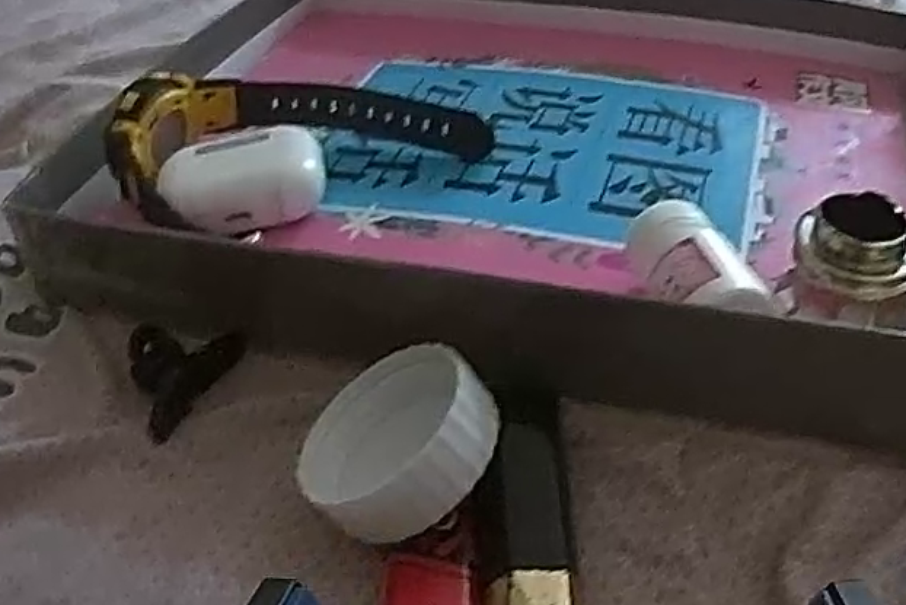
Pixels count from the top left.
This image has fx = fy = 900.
Question: Which way should the grey shallow box seen at x=890, y=391 slide to reach the farther side edge of the photo, left or right? Answer in JSON.
Answer: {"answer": "left"}

Question: Does moving the grey shallow box seen at x=890, y=391 to the image centre require increasing its x-coordinate? Answer in JSON.
Answer: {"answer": "no"}

